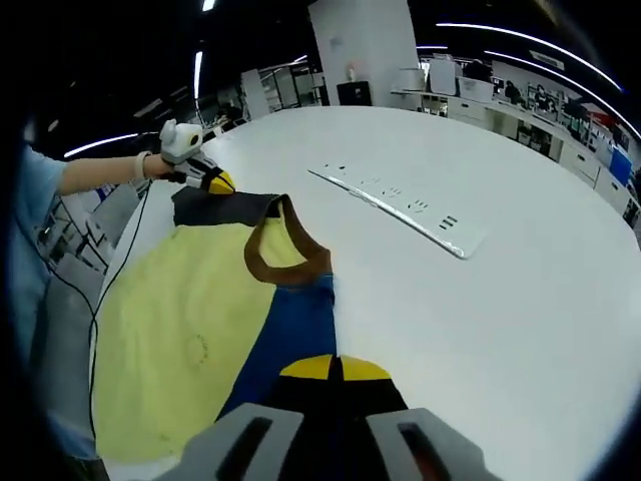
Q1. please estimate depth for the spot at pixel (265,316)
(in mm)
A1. 160

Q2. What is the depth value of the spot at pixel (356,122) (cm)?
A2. 58.2

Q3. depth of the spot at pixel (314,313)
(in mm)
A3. 154

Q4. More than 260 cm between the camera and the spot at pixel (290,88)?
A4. yep

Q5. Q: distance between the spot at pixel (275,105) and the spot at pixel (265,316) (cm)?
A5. 664.0

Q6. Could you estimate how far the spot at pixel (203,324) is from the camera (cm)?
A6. 16.2

